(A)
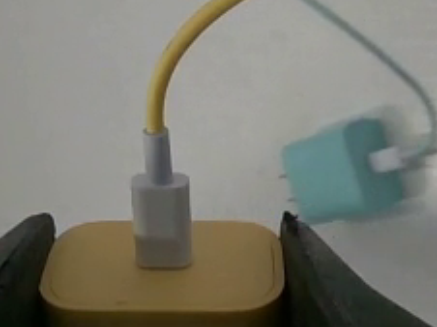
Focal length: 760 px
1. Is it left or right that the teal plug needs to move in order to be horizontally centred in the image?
left
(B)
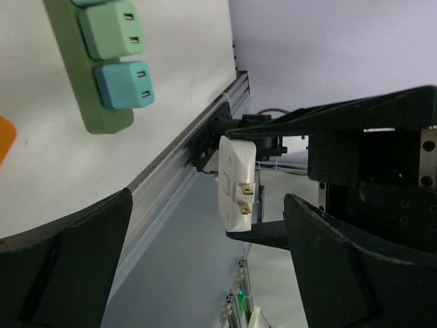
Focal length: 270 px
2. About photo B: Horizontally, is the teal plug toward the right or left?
left
